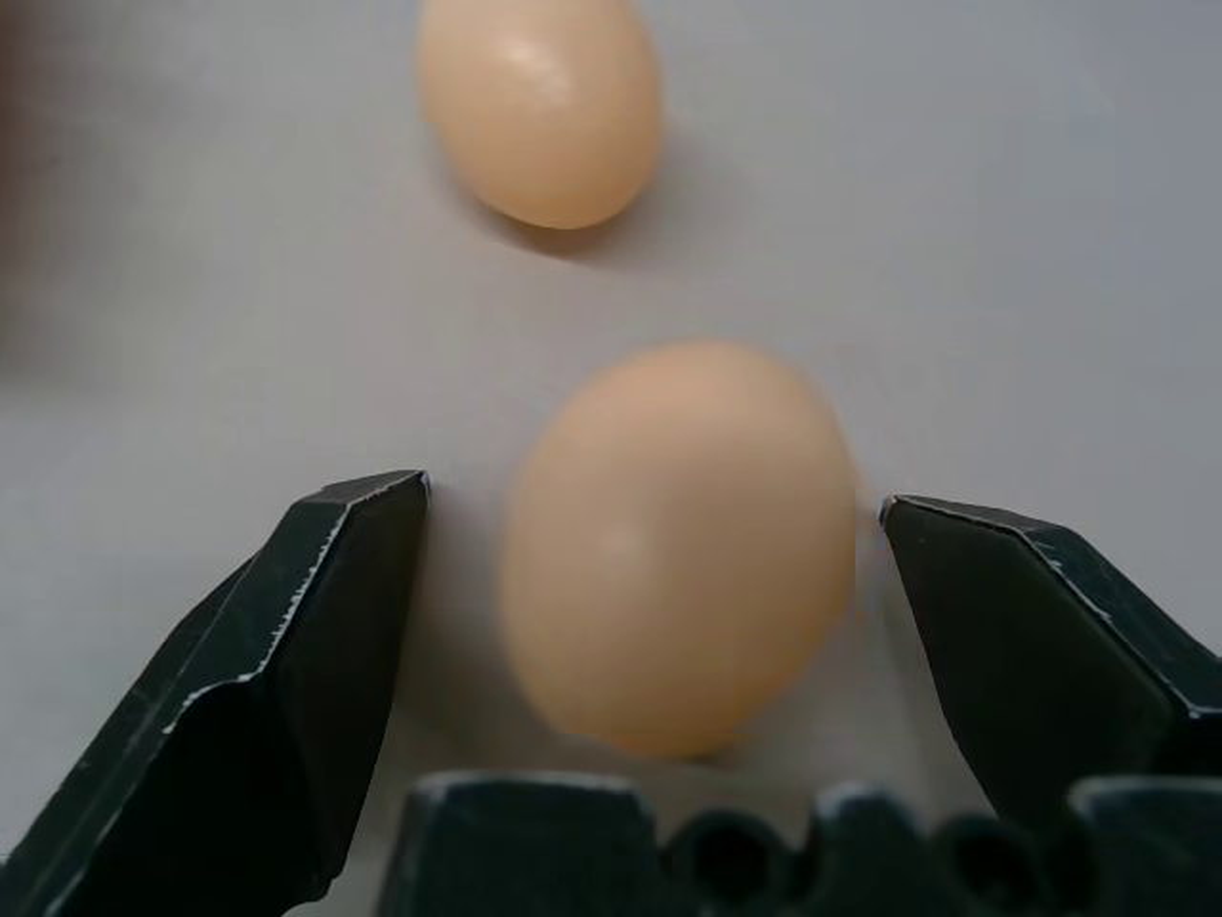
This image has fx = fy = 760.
### Quick one: depth of the egg at (680, 514)? No need to be exact. Don't use digits.
Seventy-four millimetres.

### What would you say the width of the egg at (680, 514) is? No need to be exact. Don't use digits.
Thirty-nine millimetres.

